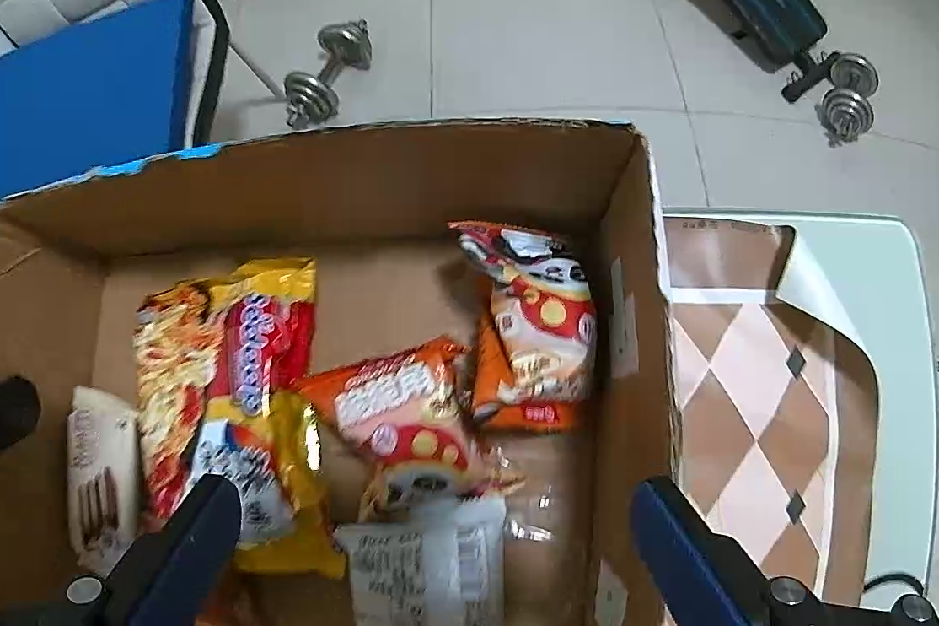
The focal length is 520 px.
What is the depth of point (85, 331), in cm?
28.7
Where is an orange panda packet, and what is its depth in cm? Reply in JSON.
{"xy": [397, 409], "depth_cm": 21.6}
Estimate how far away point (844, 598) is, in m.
0.211
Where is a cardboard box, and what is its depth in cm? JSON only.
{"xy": [69, 256], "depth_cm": 26.9}
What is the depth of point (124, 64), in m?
0.598
